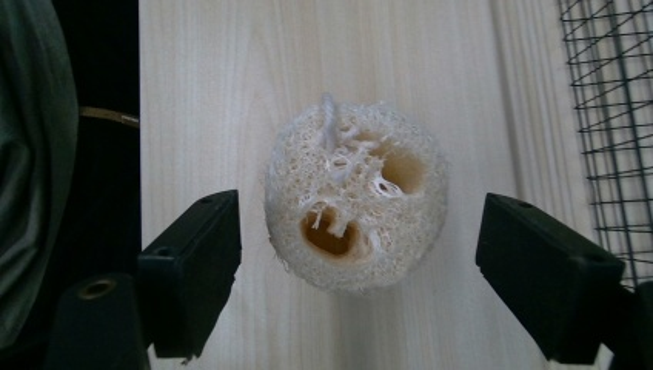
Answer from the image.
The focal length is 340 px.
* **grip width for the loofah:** 5.7 cm.
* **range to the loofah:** 10.2 cm.
